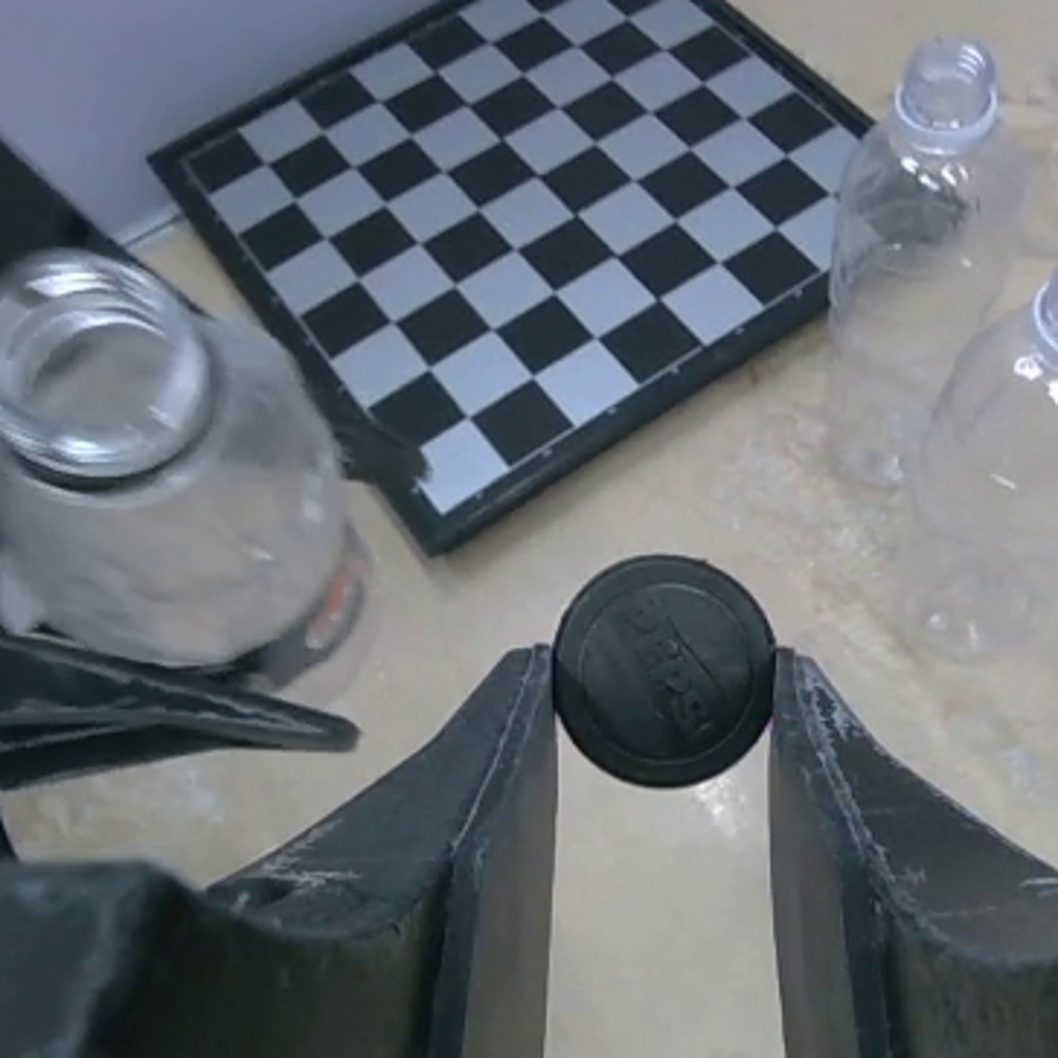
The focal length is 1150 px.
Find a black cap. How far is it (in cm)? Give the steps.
Position in the image: (664, 681)
Edges: (665, 556), (665, 786)
Size in pixels = 786 - 556 = 230 px
Actual size ~ 2.9 cm
Distance from the camera = focal length * actual size / size in pixels = 1150 * 2.9 / 230 = 14.5 cm
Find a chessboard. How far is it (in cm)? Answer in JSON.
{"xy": [533, 210], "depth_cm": 57.7}
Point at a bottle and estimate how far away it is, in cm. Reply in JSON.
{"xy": [1044, 422], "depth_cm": 32.7}
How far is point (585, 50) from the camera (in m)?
0.63
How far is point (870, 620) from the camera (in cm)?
48.1
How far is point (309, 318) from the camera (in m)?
0.56
